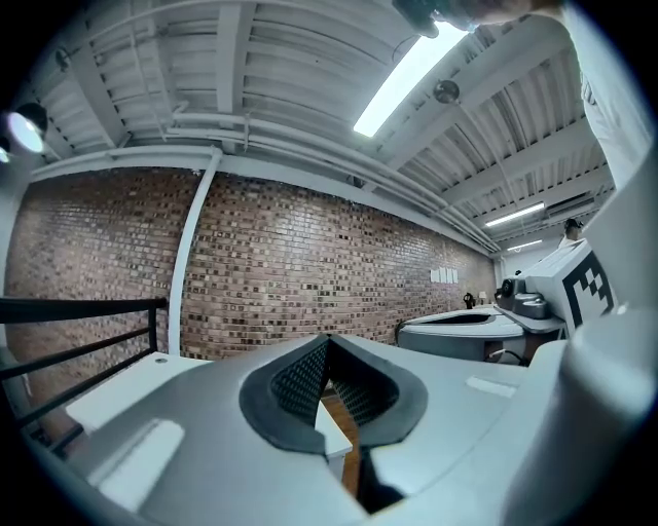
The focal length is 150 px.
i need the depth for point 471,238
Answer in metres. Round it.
It's roughly 3.84 metres from the lens.
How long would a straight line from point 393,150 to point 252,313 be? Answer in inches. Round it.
Roughly 94 inches.
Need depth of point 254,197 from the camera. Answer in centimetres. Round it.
The depth is 151 centimetres.
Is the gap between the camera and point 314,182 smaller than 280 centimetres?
Yes
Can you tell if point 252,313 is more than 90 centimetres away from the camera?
Yes
